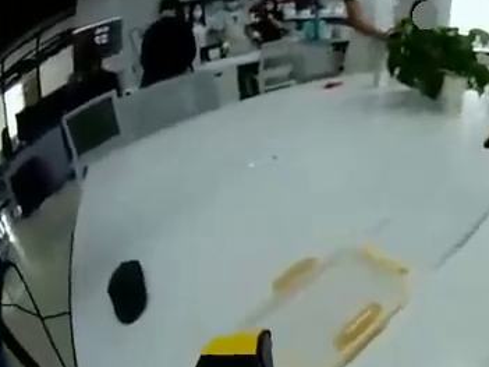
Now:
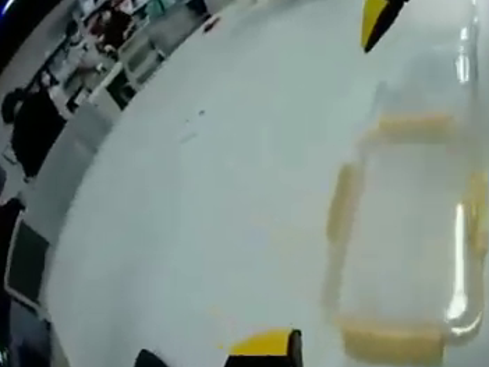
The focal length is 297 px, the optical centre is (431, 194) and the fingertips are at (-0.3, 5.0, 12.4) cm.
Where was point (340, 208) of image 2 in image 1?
[292, 277]
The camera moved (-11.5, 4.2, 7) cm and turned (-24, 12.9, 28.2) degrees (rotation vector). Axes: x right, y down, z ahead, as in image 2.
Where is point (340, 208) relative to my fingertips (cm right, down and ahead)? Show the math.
Match in image 1: (292, 277)
Lens distortion: too large to triangulate
Estimated depth ≈ 23.4 cm
Right of the camera ≈ -7.4 cm
Down from the camera ≈ 1.2 cm
Offset = (right, down, depth) − fingertips = (-7.4, 1.2, 23.4) − (-0.3, 5.0, 12.4) = (-7.1, -3.8, 11.0) cm
Between the fingers? no
